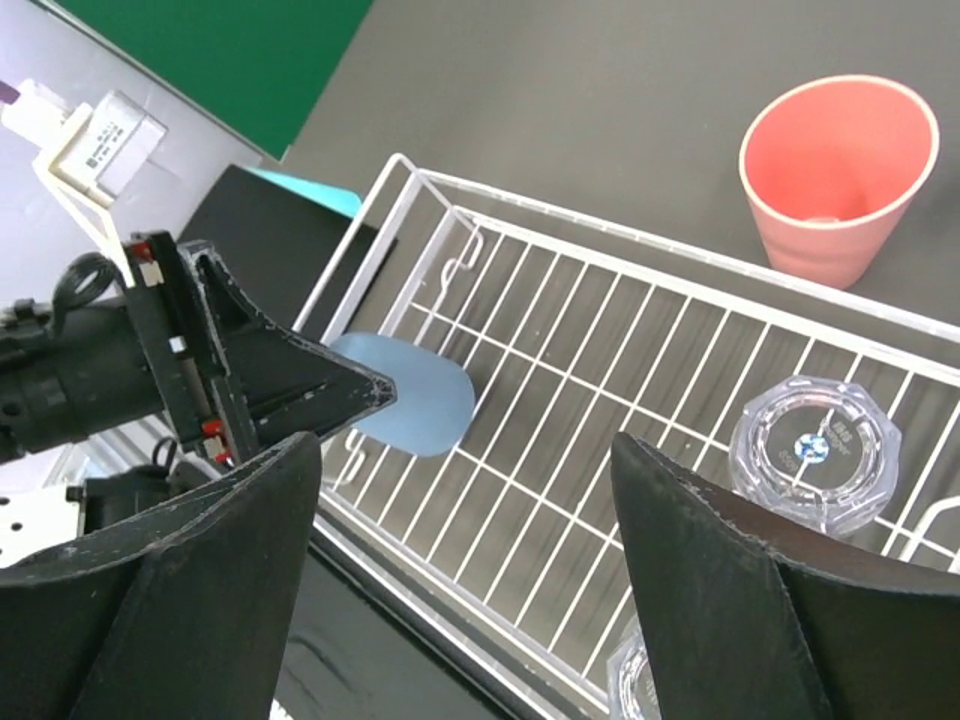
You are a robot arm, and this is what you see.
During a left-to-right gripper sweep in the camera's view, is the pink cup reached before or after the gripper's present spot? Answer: after
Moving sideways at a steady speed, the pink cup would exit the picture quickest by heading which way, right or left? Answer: right
